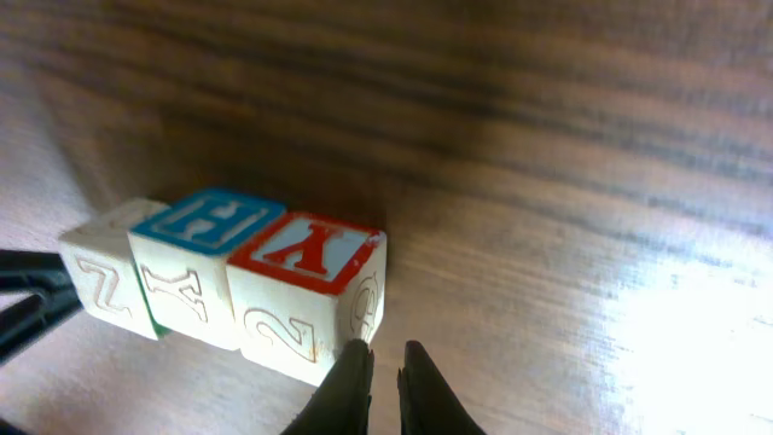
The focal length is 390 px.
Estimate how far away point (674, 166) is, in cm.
7.7
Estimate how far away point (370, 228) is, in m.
0.11
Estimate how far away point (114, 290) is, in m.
0.11
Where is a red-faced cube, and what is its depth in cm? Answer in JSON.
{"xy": [307, 270], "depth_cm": 8.9}
